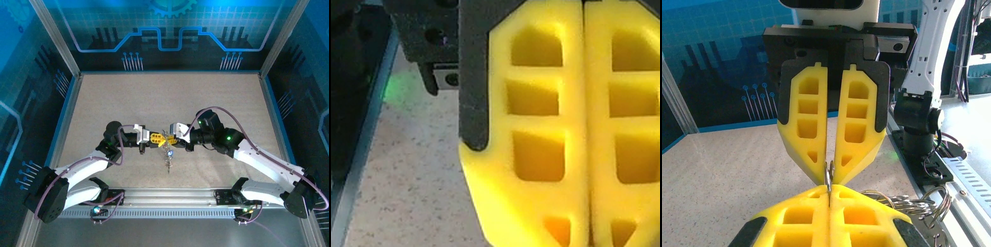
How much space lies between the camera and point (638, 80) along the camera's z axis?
9.7 centimetres

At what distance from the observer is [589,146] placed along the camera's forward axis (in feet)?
0.312

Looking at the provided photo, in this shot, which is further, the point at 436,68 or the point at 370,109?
the point at 370,109

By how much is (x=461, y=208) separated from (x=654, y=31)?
11.50 inches

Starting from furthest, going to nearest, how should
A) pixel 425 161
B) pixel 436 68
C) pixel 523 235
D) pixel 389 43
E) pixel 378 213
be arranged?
pixel 389 43 → pixel 425 161 → pixel 378 213 → pixel 436 68 → pixel 523 235

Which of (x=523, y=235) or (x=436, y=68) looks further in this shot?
(x=436, y=68)

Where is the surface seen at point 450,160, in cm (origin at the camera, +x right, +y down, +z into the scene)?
(-3.4, 3.0, 40.6)

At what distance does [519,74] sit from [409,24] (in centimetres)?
5.0

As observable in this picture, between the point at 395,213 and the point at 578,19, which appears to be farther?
the point at 395,213

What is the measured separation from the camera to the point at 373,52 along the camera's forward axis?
18.83 inches

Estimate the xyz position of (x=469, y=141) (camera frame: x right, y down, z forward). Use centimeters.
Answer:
(-0.5, 0.4, 9.8)

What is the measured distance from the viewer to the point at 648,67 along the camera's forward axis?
0.106 meters

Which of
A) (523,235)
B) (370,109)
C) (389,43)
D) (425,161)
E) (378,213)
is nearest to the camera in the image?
(523,235)

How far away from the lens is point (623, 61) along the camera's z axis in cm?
10.7

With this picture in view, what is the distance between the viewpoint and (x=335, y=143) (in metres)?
0.403

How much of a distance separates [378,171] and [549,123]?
319mm

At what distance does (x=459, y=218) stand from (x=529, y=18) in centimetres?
28.1

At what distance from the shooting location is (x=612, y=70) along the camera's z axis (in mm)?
99

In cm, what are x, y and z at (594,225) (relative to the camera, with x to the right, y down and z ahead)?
(1.8, 1.9, 8.9)

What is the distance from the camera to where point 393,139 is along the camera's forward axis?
1.376 feet

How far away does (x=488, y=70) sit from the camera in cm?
10.3

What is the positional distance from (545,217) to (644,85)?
3.3cm

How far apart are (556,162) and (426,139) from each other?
1.074 feet
